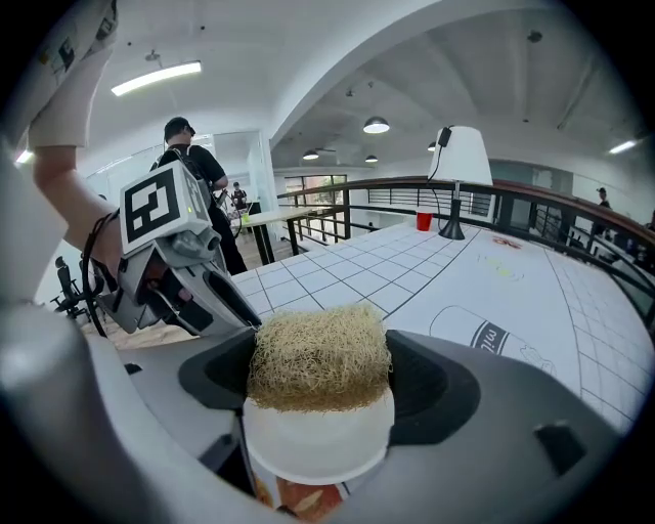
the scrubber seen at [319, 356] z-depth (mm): 67
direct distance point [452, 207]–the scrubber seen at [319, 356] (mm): 601
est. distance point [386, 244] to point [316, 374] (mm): 434
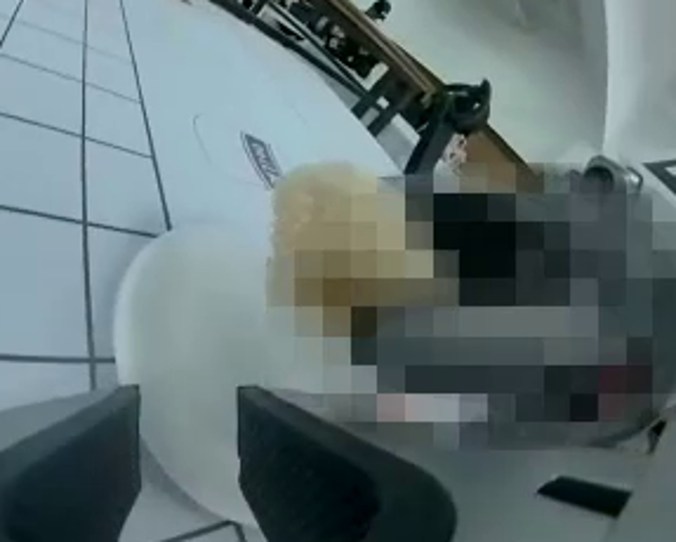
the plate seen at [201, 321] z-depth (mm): 160
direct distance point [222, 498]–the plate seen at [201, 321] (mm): 77
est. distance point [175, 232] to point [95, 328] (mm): 72
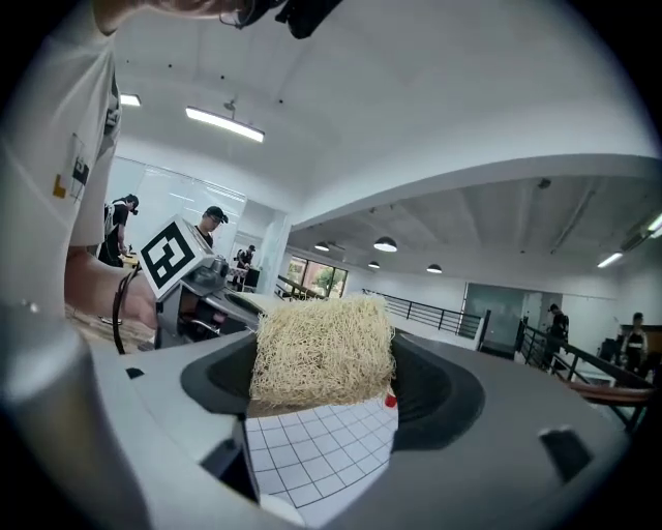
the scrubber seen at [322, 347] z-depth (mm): 74
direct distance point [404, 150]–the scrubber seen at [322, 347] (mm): 1821
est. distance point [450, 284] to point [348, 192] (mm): 4356
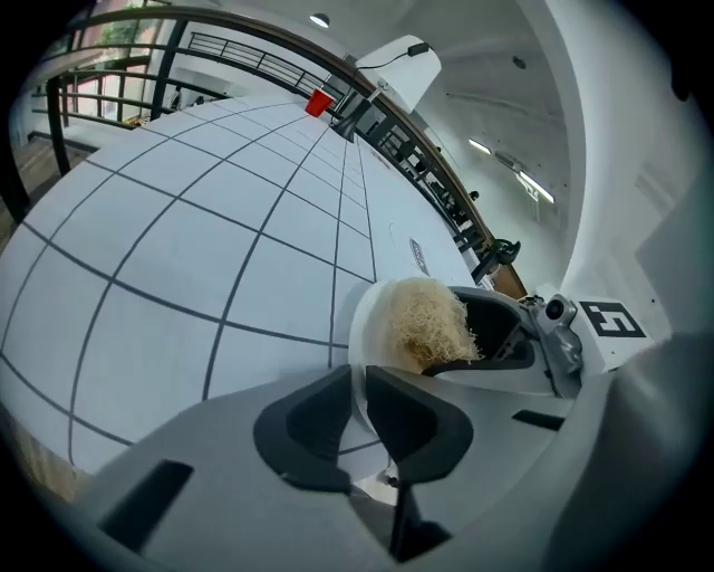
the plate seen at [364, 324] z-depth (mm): 130
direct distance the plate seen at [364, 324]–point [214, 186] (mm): 161
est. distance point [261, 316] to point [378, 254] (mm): 155
